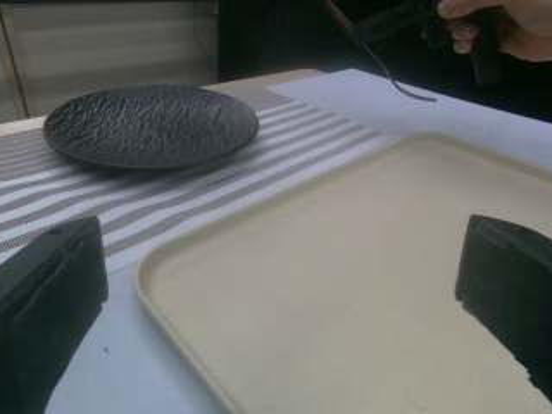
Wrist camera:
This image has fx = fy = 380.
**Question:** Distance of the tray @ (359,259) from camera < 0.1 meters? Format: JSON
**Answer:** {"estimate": false}

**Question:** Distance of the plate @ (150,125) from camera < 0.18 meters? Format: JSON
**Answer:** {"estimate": false}

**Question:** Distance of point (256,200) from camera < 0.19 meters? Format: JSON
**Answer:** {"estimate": false}

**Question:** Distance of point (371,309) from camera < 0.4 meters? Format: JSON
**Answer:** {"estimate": true}

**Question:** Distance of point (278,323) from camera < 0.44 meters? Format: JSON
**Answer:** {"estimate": true}

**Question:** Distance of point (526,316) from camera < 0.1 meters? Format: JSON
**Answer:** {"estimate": true}

